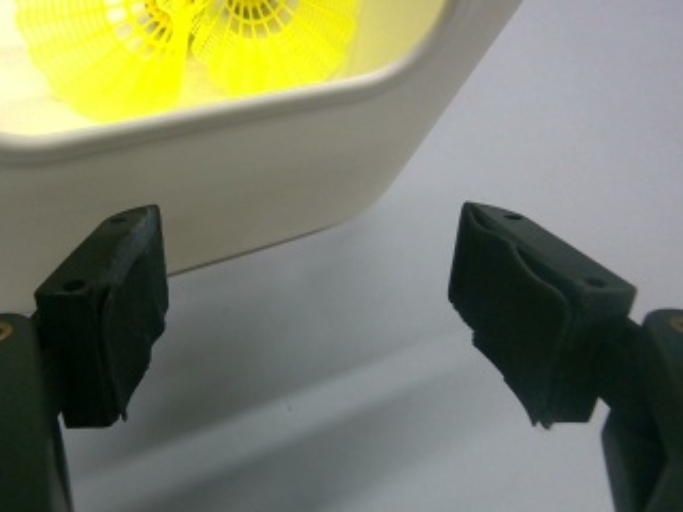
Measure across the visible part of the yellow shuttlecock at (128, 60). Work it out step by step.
Real size ≈ 6.1 cm
Opposite edges: (33, 60), (184, 60)
Apparent size = 184 − 33 = 151 px
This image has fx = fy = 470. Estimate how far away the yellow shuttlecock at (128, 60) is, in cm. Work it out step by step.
Depth = focal length × real size ÷ apparent size = 470 × 6.1 ÷ 151 = 19.0 cm
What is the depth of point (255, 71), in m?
0.20
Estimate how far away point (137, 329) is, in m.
0.08
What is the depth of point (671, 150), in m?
0.24
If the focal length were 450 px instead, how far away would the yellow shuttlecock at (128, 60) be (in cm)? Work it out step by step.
Depth = focal length × real size ÷ apparent size = 450 × 6.1 ÷ 151 = 18.2 cm
